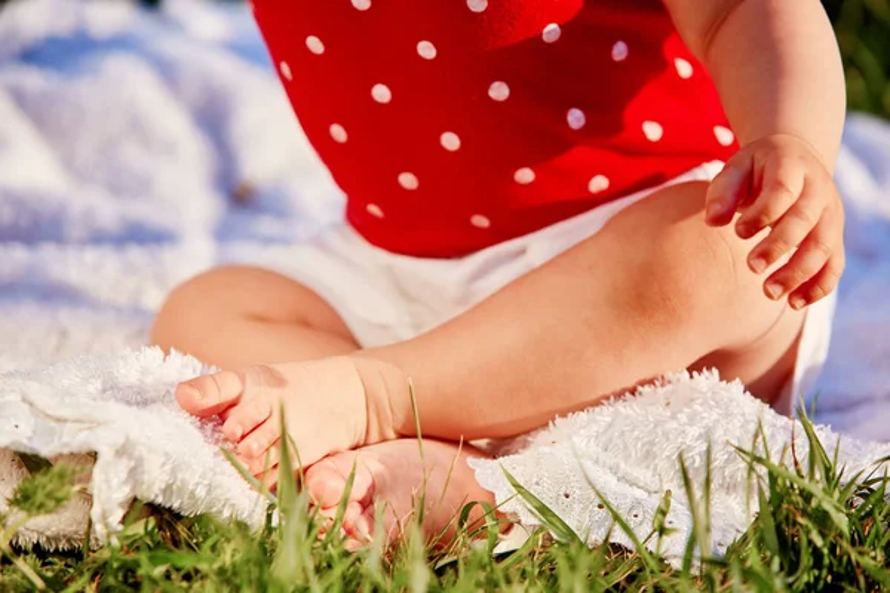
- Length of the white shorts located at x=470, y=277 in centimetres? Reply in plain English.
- In real life, the white shorts located at x=470, y=277 is about 28.0 cm long.
